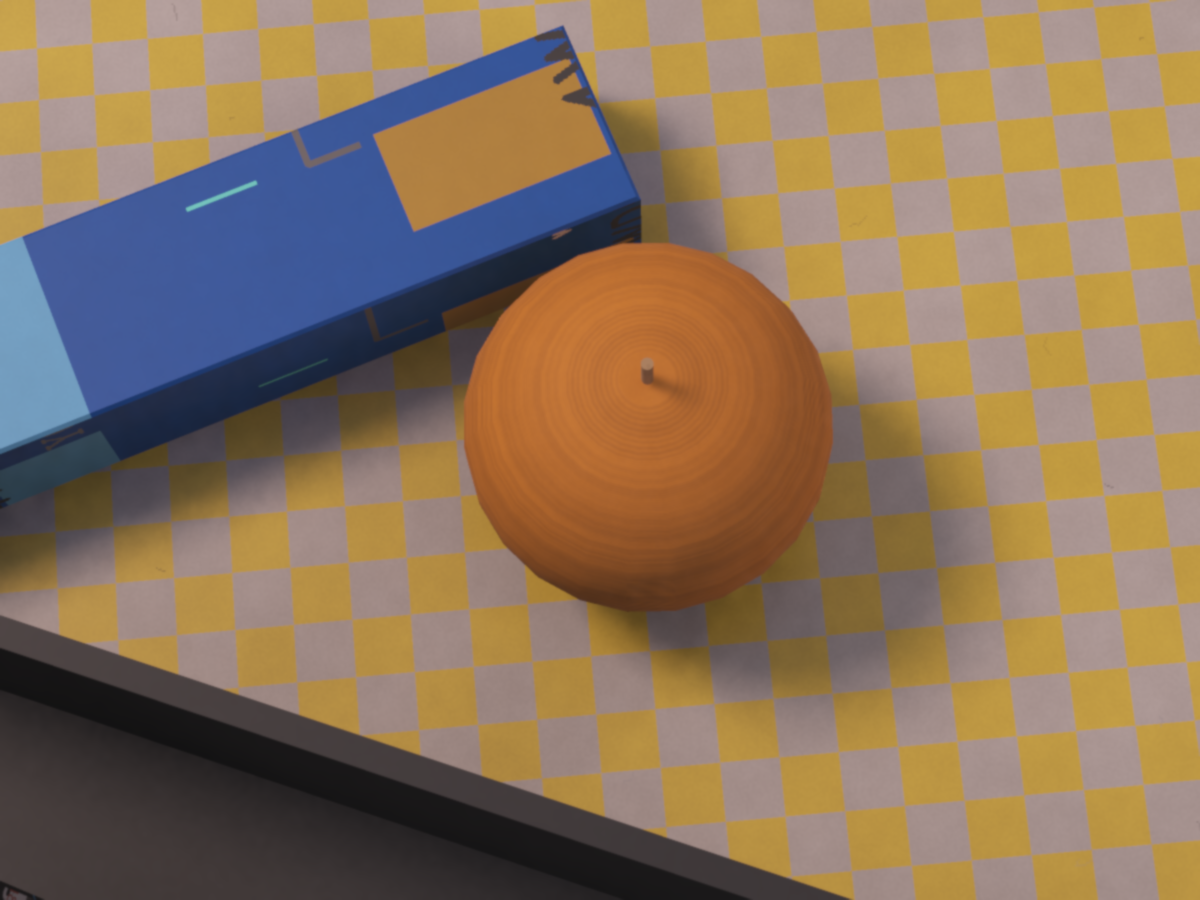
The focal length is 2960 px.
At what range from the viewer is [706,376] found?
1.937 ft

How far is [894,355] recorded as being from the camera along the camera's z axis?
2.180ft

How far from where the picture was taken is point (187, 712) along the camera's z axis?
1.881ft

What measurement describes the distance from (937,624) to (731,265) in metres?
0.095

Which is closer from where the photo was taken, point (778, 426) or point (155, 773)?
point (778, 426)

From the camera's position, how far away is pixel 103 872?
2.081 ft

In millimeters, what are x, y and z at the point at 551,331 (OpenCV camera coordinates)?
(-10, -24, 598)

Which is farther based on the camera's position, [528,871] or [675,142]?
[675,142]

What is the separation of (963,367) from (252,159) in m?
0.165

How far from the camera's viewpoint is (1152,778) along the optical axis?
63.8cm

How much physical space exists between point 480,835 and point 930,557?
121mm

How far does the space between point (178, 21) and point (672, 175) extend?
0.398 ft

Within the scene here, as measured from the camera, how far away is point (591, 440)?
1.931ft

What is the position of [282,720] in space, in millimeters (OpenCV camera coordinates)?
(-61, 52, 569)

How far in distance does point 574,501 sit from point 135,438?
0.374 ft

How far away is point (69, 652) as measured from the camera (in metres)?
0.574

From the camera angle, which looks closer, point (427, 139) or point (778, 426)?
point (778, 426)

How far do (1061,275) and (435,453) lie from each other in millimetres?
147

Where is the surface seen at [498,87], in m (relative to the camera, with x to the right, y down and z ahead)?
(-0.022, -0.079, 0.644)

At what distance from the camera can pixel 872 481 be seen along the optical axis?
657 mm

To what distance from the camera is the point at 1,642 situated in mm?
574
